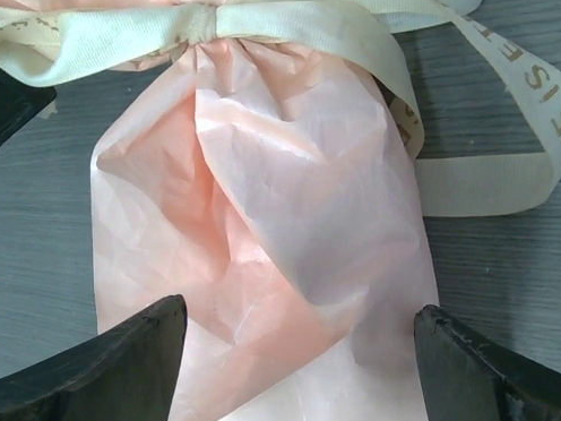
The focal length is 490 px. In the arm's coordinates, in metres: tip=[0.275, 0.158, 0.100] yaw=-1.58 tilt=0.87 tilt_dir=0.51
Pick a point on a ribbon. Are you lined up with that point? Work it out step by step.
Ribbon: pixel (52, 46)
Going straight down, the gripper lands at: (306, 310)
Gap right in the picture ~ -0.106 m
Gap up in the picture ~ 0.091 m
Picture right, in the arm's axes = (cos(yaw), sin(yaw)) = (cos(-1.58), sin(-1.58)) = (-0.009, -1.000)
Picture up, in the arm's axes = (-sin(yaw), cos(yaw)) = (1.000, -0.009)
Move = gap right * picture right + gap up * picture up = -0.106 * (-0.009, -1.000) + 0.091 * (1.000, -0.009) = (0.092, 0.105) m
New position = tip + move = (0.275, 0.158) + (0.092, 0.105) = (0.367, 0.263) m
Length of the move = sqrt(0.092**2 + 0.105**2) = 0.140 m
Lined up (within 0.02 m)? 0.140 >= 0.02, so no
